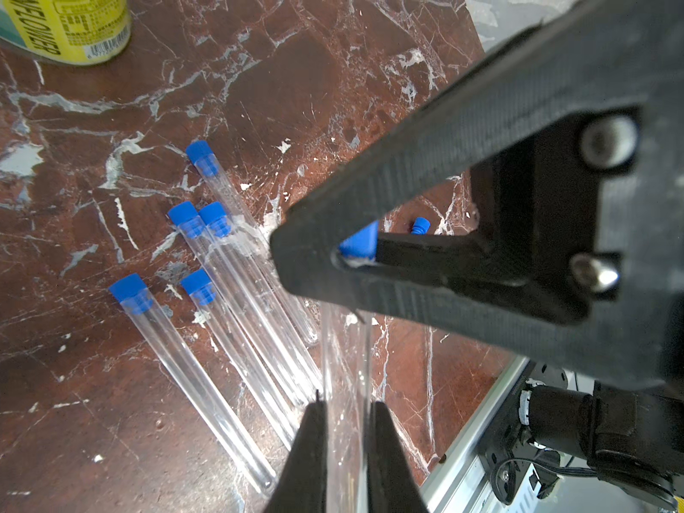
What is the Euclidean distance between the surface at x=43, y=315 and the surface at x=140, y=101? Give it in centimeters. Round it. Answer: 14
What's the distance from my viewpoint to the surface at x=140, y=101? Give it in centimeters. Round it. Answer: 20
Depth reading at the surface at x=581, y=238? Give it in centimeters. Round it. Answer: 5
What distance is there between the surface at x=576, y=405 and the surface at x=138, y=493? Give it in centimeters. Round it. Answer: 39
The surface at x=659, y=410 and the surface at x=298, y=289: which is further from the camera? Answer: surface at x=659, y=410
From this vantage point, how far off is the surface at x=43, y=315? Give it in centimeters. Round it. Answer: 16
